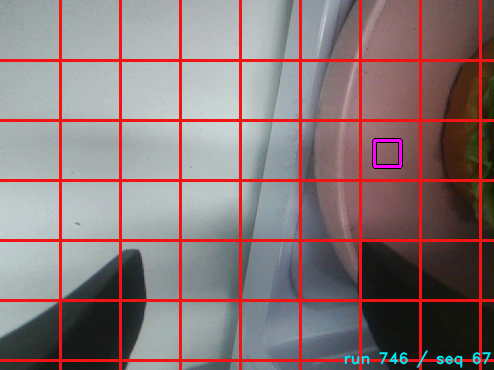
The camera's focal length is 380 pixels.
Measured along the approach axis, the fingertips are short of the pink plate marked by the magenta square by 8.0 centimeters.
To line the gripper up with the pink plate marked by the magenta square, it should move 7.1 centimeters to the right and 1.1 centimeters up.
